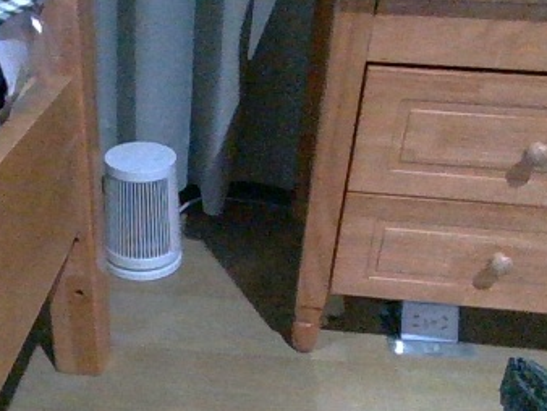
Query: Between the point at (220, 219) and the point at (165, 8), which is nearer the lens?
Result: the point at (165, 8)
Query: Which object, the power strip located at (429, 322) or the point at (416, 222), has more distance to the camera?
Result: the power strip located at (429, 322)
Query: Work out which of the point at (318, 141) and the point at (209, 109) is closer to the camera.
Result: the point at (318, 141)
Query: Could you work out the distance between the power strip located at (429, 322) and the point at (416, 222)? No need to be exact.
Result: 23 centimetres
